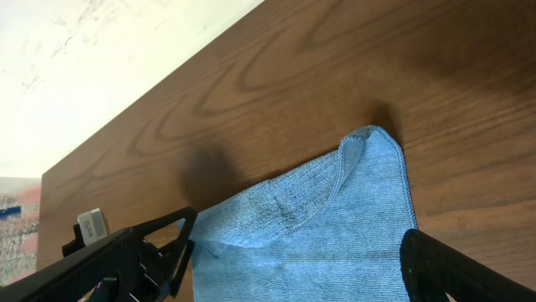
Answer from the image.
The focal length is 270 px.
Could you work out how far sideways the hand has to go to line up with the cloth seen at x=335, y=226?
For the cloth seen at x=335, y=226: 71 millimetres right.

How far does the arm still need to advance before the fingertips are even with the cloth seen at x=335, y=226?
150 millimetres from the fingertips.

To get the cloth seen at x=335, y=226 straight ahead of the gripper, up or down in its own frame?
Move the gripper down.

